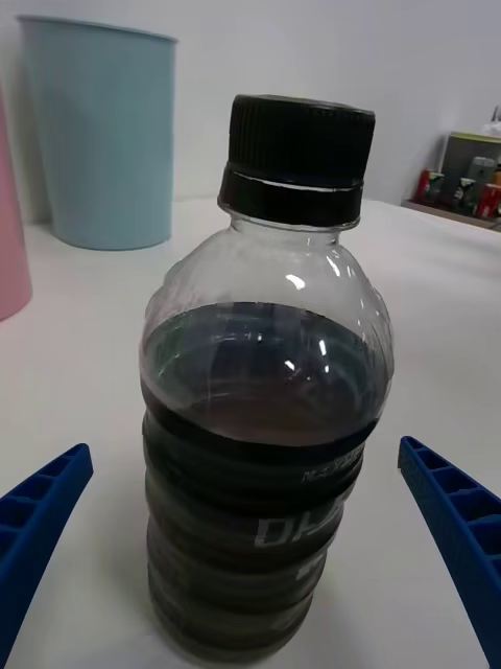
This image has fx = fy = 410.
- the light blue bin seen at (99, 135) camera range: 42.5 centimetres
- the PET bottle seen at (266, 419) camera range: 8.9 centimetres
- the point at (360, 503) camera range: 21.9 centimetres
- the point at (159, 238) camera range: 51.9 centimetres
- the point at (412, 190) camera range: 152.9 centimetres
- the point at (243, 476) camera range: 9.6 centimetres
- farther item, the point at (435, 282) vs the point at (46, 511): The point at (435, 282)
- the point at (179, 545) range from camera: 12.1 centimetres
